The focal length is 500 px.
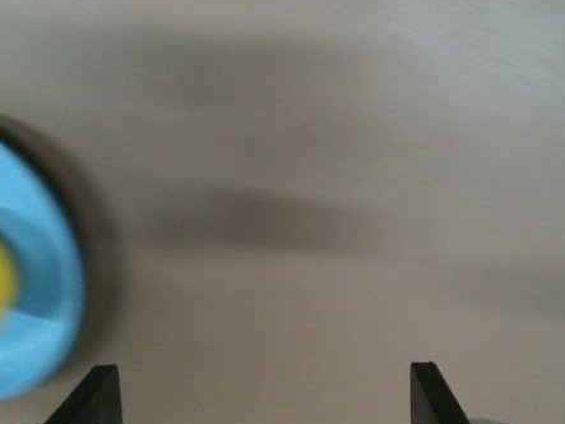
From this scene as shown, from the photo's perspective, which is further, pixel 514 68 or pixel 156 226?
pixel 156 226

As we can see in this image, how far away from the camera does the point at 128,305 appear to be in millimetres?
345

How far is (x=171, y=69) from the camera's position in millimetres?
289

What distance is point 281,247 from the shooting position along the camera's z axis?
312 mm

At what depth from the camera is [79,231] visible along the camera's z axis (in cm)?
33.3

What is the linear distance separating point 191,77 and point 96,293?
16.4 centimetres

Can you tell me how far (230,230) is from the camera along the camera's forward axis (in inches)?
12.38

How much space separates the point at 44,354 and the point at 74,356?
2.6cm

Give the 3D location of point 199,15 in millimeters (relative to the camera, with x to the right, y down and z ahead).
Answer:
(-47, -111, 277)

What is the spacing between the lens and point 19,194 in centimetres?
31.8

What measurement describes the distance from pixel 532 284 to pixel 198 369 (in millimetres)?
227

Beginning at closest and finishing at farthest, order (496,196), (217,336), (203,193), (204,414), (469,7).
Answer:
(469,7) < (496,196) < (203,193) < (217,336) < (204,414)

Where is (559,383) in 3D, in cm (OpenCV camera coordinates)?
(17.5, 10.9, 30.9)

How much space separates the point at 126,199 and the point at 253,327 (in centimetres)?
11.7

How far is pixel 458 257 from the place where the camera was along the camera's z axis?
11.59 inches

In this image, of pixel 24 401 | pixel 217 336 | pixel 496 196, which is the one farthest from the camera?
pixel 24 401

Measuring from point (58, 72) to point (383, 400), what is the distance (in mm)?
296

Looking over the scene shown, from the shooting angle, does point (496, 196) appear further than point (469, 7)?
Yes

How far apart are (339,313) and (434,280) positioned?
2.49 inches

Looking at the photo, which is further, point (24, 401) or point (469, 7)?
point (24, 401)

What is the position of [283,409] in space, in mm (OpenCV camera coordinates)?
(1, 137, 349)

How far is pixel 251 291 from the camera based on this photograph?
0.325 meters

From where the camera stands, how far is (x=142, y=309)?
13.54 inches
